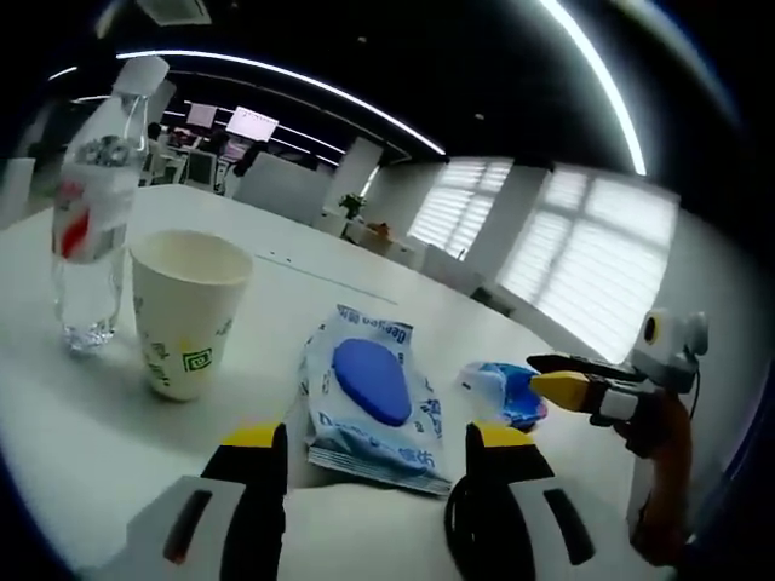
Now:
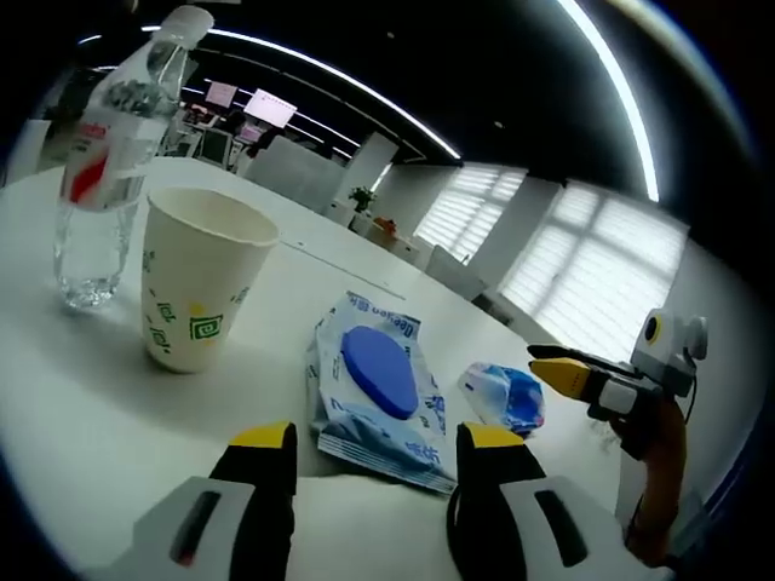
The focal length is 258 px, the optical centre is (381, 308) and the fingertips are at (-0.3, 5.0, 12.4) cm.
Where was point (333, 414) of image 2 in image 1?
[321, 430]
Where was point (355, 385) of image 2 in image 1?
[346, 397]
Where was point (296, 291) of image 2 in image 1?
[286, 309]
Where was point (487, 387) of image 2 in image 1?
[484, 385]
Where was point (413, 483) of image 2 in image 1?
[407, 487]
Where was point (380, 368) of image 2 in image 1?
[372, 378]
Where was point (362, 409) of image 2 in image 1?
[353, 421]
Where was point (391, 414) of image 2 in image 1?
[384, 422]
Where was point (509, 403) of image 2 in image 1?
[507, 398]
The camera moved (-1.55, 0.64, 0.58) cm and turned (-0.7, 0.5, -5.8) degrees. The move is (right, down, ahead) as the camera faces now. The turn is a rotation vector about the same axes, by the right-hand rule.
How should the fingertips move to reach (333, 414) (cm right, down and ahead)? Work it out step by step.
In image 1: (321, 430)
Lens distortion: too large to triangulate
Depth by eye: about 11.6 cm
Right of the camera: about -2.3 cm
Down from the camera: about 5.2 cm
Offset = (right, down, depth) - fingertips = (-2.3, 5.2, 11.6) - (-0.3, 5.0, 12.4) = (-2.0, 0.2, -0.8) cm
Between the fingers? maybe
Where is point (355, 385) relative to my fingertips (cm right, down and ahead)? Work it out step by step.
In image 1: (346, 397)
Lens distortion: small
Corrected for the turn = (346, 397) rotated by (0.7, -0.5, 5.8) degrees = (335, 390)
Shift in x = 335 - 355 = -20 px
Pixels from centre = 335 - 381 = -46 px
Depth = (focal length * move right - pixels from centre * move ahead) / shift = (258 * (-1.55) - (-46) * 0.58) / (-20) = (-399.9 - (-26.68)) / (-20) = -373.22 / (-20) = 18.7 cm
Right of the camera: about -2.0 cm
Down from the camera: about 5.8 cm
Offset = (right, down, depth) - fingertips = (-2.0, 5.8, 18.7) - (-0.3, 5.0, 12.4) = (-1.7, 0.8, 6.3) cm
Between the fingers? no
